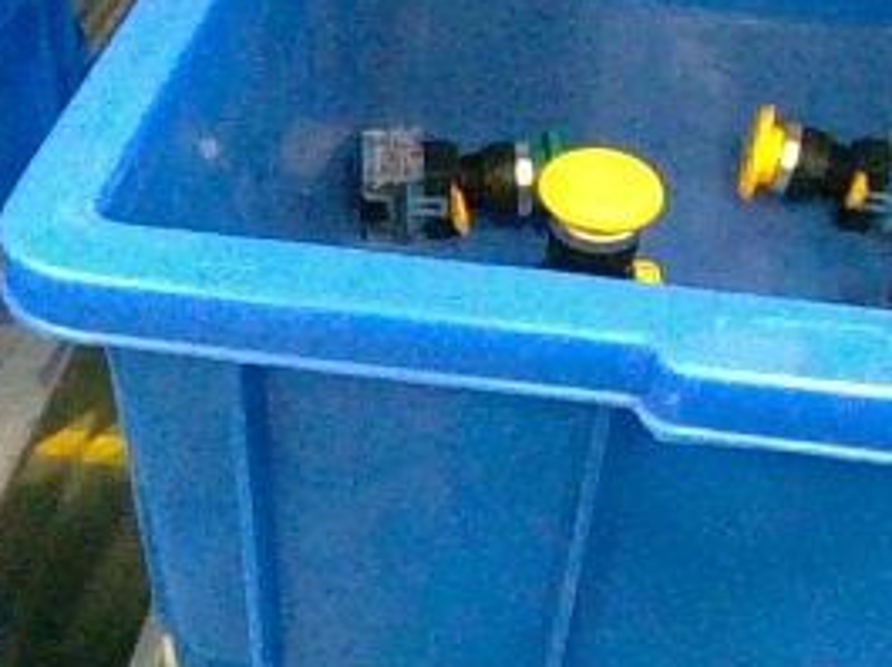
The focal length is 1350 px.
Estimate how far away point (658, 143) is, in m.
0.576
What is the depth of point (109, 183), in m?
0.244
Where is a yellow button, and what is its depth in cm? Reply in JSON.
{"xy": [597, 190], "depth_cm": 43.0}
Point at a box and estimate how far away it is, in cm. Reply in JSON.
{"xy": [748, 540], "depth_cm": 25.2}
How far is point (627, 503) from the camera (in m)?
0.250
